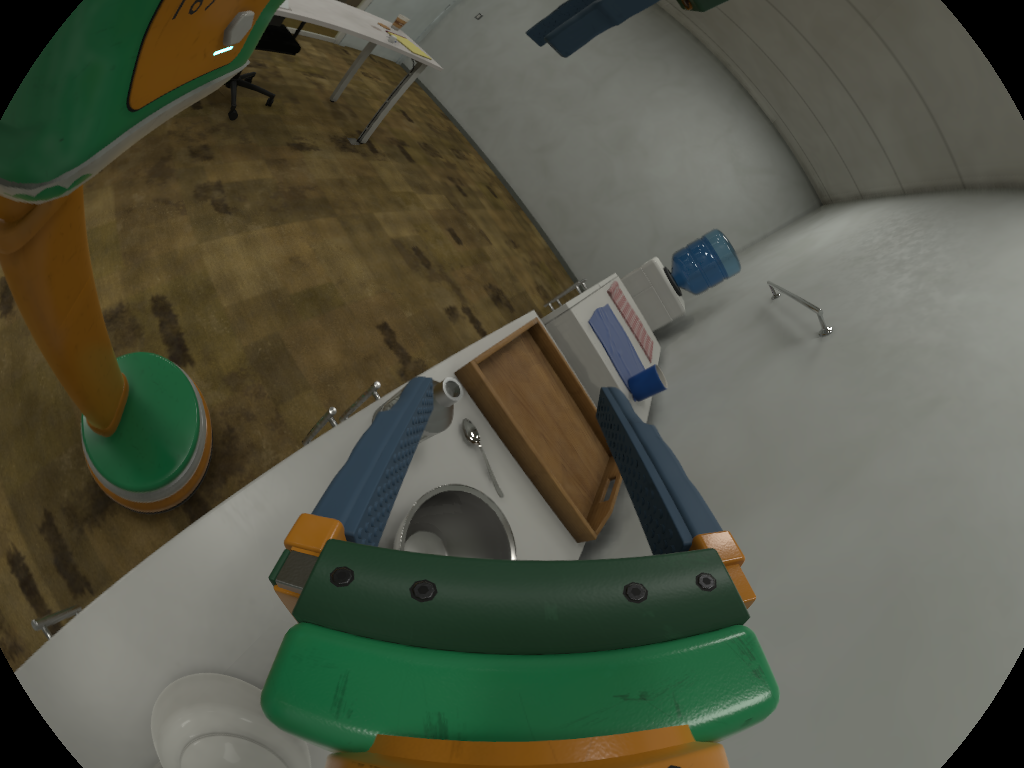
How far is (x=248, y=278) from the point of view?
39.42 inches

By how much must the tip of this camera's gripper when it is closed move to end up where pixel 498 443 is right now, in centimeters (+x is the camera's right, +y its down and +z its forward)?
(-2.5, 9.4, 41.3)

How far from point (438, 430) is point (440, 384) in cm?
5.6

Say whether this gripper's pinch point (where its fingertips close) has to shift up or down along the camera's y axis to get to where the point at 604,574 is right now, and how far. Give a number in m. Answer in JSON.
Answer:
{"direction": "down", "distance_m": 0.028}

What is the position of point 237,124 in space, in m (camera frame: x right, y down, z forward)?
(-1.505, -1.422, 1.085)

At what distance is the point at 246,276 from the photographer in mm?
996

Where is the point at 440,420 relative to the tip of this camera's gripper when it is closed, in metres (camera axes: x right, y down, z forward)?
(-0.081, 0.033, 0.206)

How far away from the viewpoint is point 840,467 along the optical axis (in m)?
0.357

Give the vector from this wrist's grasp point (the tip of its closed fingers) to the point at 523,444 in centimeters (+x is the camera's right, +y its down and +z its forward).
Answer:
(1.7, 9.4, 40.1)

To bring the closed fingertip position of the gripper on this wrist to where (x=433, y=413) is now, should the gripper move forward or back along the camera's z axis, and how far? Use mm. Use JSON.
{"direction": "forward", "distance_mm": 197}

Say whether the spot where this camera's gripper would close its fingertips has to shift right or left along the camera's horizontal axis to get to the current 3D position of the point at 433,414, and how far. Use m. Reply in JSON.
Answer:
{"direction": "left", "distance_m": 0.087}

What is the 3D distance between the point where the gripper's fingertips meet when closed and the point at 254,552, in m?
0.313

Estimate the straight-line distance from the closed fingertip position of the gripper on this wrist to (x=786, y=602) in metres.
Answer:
0.428

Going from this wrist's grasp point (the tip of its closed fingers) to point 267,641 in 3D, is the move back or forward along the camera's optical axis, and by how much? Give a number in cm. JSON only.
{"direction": "forward", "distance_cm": 4.3}

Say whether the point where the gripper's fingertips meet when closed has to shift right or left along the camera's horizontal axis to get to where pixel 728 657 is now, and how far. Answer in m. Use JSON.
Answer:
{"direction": "right", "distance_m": 0.032}

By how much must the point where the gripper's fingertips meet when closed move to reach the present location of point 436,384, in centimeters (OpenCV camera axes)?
(-8.4, -0.6, 20.4)

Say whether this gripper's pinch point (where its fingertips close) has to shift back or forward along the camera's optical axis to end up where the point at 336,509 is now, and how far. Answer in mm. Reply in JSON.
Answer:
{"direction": "back", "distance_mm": 91}

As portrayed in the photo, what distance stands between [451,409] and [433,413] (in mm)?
24

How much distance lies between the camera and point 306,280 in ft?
3.955

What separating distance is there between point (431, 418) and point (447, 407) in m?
0.021
